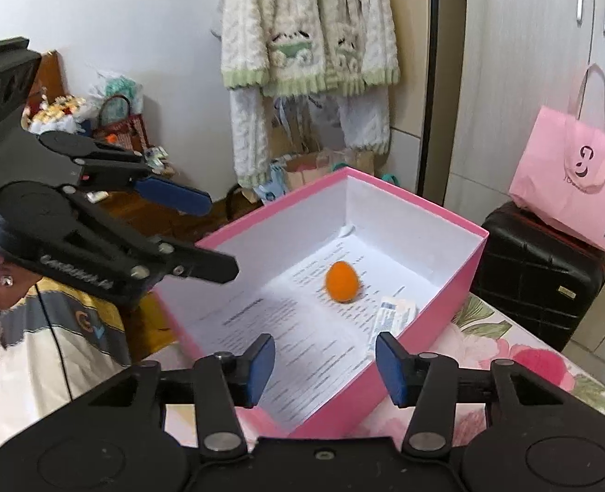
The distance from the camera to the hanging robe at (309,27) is 832 mm.
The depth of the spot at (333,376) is 329 mm.
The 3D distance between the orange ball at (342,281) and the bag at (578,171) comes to 667 mm.
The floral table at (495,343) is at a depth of 342 mm.
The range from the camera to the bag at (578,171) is 601 mm.
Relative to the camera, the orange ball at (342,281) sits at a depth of 389 mm.
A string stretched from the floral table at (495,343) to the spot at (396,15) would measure 1093 mm.
